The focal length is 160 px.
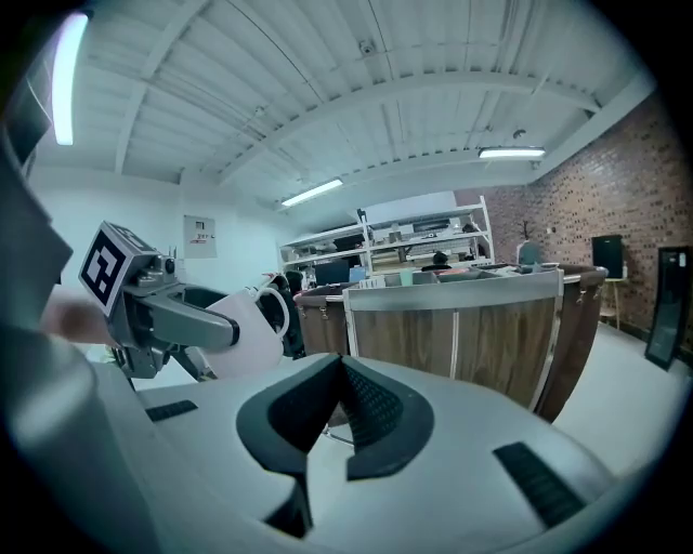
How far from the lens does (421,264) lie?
90.93 inches

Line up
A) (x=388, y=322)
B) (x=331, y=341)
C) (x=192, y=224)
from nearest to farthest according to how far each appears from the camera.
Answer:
(x=388, y=322)
(x=331, y=341)
(x=192, y=224)

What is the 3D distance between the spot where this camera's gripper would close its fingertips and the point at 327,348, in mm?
649

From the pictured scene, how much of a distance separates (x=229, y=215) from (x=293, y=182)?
1312mm

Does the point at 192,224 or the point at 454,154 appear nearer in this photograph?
the point at 192,224

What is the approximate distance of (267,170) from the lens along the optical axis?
2.23 metres

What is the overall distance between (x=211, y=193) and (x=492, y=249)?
13.941 ft

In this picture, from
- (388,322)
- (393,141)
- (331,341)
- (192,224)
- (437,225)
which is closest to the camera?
(388,322)

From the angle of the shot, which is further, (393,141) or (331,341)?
(393,141)

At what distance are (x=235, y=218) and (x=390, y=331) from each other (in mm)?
2833

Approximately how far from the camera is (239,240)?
2.49m

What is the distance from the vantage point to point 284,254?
3.47 metres

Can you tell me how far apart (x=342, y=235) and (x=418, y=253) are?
1.48 m

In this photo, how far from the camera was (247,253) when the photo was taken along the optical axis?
2640 millimetres

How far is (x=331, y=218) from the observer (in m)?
3.92

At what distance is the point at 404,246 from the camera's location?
246.0 centimetres

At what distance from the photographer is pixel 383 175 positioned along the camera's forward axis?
2569 mm

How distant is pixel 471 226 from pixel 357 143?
2.20 metres

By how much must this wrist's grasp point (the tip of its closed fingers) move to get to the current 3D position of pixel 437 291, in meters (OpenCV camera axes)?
(0.290, -0.002, 0.327)

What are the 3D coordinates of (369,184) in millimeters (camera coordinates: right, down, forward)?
(592, -1849, 3086)

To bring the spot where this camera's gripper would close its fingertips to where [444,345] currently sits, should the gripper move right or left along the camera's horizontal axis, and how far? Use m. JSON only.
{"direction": "right", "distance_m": 0.326}

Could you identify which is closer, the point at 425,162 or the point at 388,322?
the point at 388,322

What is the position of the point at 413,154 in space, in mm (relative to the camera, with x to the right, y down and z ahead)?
(1181, -1970, 2193)

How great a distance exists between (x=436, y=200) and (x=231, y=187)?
572.4 cm

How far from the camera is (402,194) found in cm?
295.4

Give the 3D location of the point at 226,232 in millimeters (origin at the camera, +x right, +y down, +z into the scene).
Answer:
(-1749, -647, 2170)

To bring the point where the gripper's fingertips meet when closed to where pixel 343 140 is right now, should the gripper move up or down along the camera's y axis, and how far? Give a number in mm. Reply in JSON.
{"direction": "up", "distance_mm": 1866}
